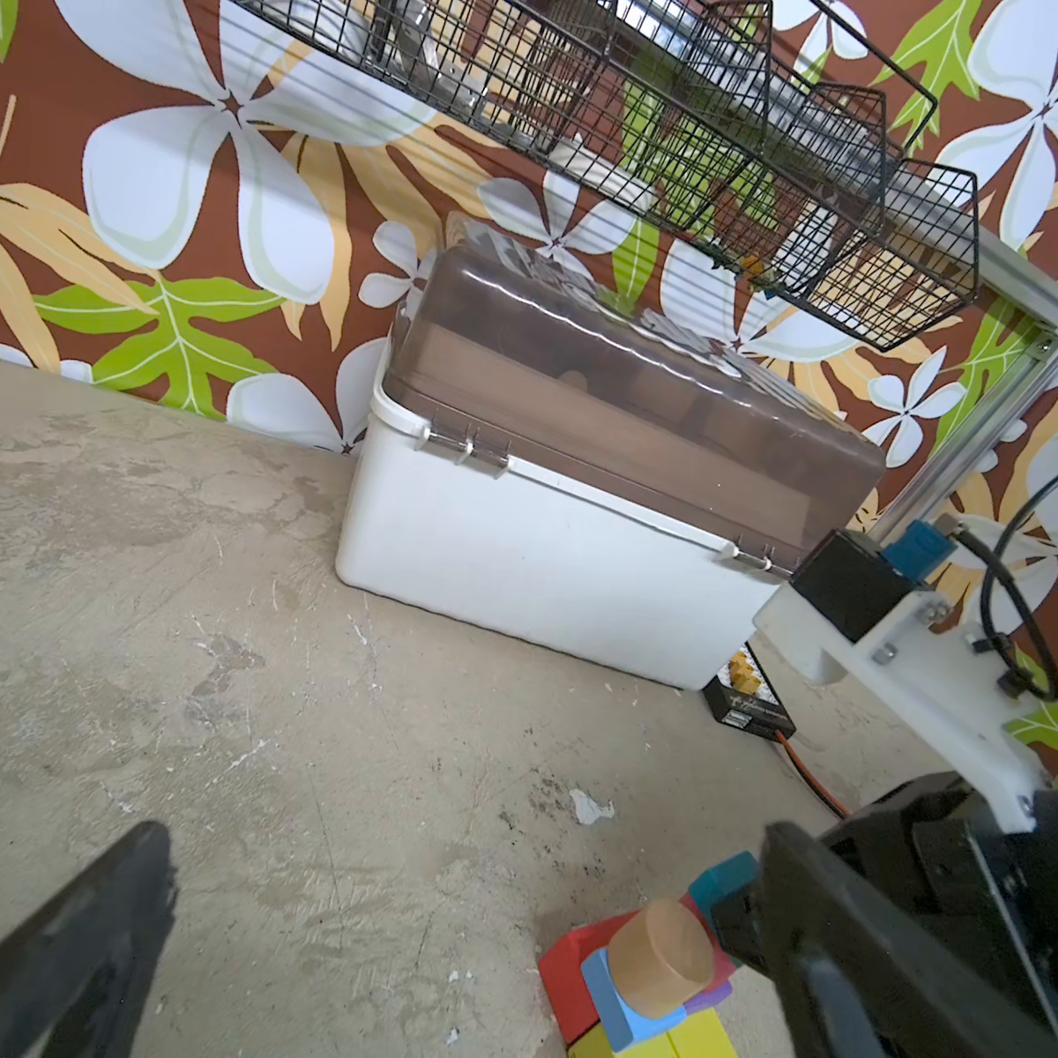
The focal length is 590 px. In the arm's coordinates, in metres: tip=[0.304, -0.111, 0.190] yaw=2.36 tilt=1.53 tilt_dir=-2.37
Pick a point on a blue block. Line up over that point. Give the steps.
Blue block: at (729, 875)
Where the gripper would land: below the picture
Gap right in the picture ≈ 0.155 m
Gap up in the picture ≈ 0.084 m
Picture right, in the arm's axes = (cos(yaw), sin(yaw)) = (cos(2.36), sin(2.36)) = (-0.710, 0.704)
Picture up, in the arm's axes = (-sin(yaw), cos(yaw)) = (-0.704, -0.710)
Move = gap right × picture right + gap up × picture up = 0.155 × (-0.710, 0.704) + 0.084 × (-0.704, -0.710) = (-0.169, 0.049) m
Target = tip + move = (0.304, -0.111) + (-0.169, 0.049) = (0.135, -0.062) m
Length of the move = √((-0.169)² + 0.049²) = 0.176 m
Already lined up (within 0.02 m)? 0.176 ≥ 0.02, so no
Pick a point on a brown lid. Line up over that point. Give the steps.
Brown lid: at (612, 398)
Where the gripper would land: below the picture
Gap right in the picture ≈ 0.092 m
Gap up in the picture ≈ 0.279 m
Picture right, in the arm's axes = (cos(yaw), sin(yaw)) = (cos(2.36), sin(2.36)) = (-0.710, 0.704)
Picture up, in the arm's axes = (-sin(yaw), cos(yaw)) = (-0.704, -0.710)
Move = gap right × picture right + gap up × picture up = 0.092 × (-0.710, 0.704) + 0.279 × (-0.704, -0.710) = (-0.262, -0.133) m
Target = tip + move = (0.304, -0.111) + (-0.262, -0.133) = (0.042, -0.244) m
Length of the move = √((-0.262)² + (-0.133)²) = 0.294 m
Already lined up (within 0.02 m)? 0.294 ≥ 0.02, so no
